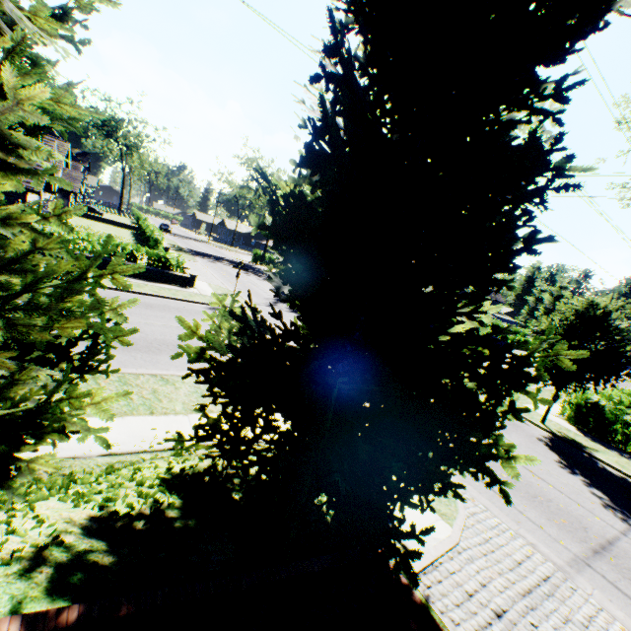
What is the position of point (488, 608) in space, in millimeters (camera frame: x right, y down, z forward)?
(2654, 4500, 4840)

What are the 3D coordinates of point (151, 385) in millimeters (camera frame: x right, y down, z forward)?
(-4122, 1745, 7922)

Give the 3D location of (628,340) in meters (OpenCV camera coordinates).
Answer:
(11.95, 0.96, 12.04)

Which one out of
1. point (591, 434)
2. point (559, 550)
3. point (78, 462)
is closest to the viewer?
point (78, 462)

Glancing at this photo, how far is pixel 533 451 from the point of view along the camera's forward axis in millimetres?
11445

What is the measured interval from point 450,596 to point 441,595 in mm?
145

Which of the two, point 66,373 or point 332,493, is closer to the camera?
point 66,373

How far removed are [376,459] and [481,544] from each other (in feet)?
13.9

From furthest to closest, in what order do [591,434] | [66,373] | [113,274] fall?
[591,434]
[66,373]
[113,274]

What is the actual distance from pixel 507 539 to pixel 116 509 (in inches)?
284

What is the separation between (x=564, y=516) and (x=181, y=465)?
9.27 metres

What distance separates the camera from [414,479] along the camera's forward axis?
3334mm

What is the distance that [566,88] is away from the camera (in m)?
3.40

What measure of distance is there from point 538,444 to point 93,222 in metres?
50.3

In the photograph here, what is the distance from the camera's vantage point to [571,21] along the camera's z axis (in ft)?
13.4

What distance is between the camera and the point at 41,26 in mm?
2592

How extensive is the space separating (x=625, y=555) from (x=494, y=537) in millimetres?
3622

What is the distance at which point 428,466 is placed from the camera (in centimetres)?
334

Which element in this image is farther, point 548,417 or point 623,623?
point 548,417

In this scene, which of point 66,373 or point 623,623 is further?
point 623,623

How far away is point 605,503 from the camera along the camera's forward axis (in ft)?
30.4

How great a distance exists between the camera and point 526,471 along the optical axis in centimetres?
968

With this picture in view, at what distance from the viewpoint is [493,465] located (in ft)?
30.8
